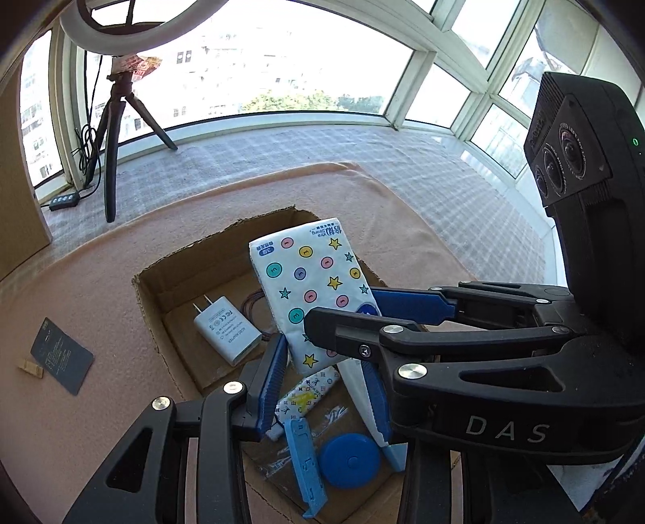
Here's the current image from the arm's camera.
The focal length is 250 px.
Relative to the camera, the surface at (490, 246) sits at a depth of 45.8 cm.
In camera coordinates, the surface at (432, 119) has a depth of 94.2 cm.
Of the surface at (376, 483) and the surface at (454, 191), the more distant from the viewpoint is the surface at (454, 191).
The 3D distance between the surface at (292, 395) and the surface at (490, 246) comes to 50.7 cm.
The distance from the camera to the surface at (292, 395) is 18.0 cm.
